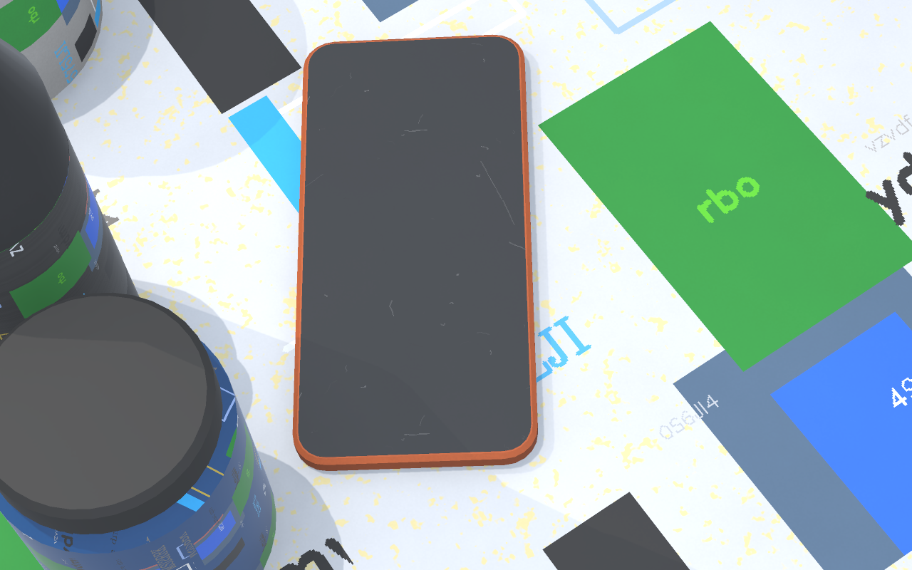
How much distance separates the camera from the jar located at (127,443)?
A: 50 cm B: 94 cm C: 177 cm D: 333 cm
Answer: A: 50 cm
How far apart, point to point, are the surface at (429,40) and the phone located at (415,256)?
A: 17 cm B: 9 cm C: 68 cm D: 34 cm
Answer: B: 9 cm
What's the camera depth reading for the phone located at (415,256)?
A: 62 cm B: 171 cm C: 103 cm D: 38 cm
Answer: A: 62 cm
